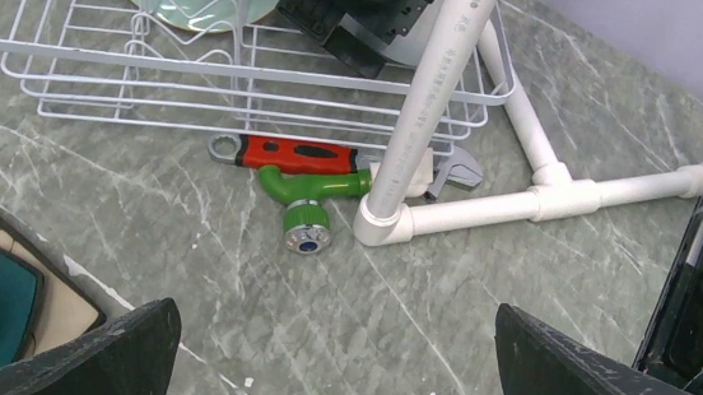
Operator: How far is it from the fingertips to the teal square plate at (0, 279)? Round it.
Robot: 0.33 m.
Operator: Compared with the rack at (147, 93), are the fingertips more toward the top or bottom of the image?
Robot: Bottom.
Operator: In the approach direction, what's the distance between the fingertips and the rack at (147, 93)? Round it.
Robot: 0.35 m.
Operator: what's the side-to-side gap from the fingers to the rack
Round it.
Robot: Left 0.19 m.
